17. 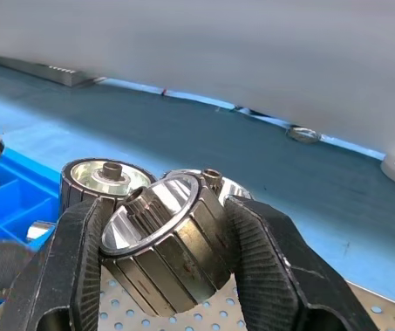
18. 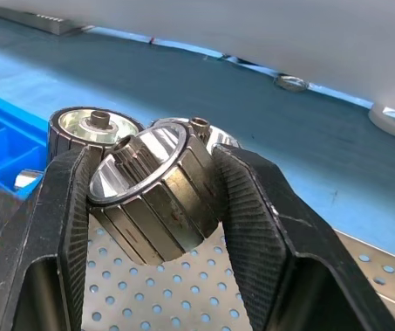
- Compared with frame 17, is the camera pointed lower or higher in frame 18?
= lower
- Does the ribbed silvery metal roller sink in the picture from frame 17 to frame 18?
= no
